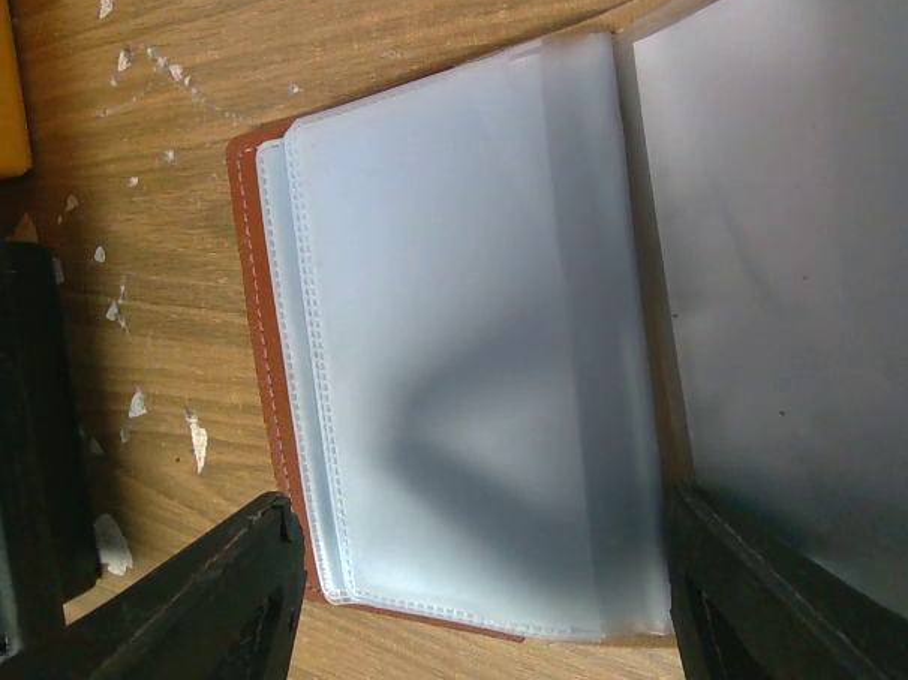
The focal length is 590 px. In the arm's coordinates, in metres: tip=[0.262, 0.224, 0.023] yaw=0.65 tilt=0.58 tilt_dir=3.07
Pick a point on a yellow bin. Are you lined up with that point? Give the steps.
Yellow bin: pixel (15, 141)
Going straight down, the gripper lands at: (492, 517)
Offset right in the picture ~ -0.145 m
Offset up in the picture ~ 0.077 m
Picture right, in the arm's axes = (cos(yaw), sin(yaw)) = (cos(0.65), sin(0.65)) = (0.796, 0.605)
Picture up, in the arm's axes = (-sin(yaw), cos(yaw)) = (-0.605, 0.796)
Move = offset right * picture right + offset up * picture up = -0.145 * (0.796, 0.605) + 0.077 * (-0.605, 0.796) = (-0.162, -0.026) m
New position = tip + move = (0.262, 0.224) + (-0.162, -0.026) = (0.100, 0.198) m
Distance to move = sqrt((-0.162)**2 + (-0.026)**2) = 0.164 m
Lined up (within 0.02 m)? 0.164 >= 0.02, so no
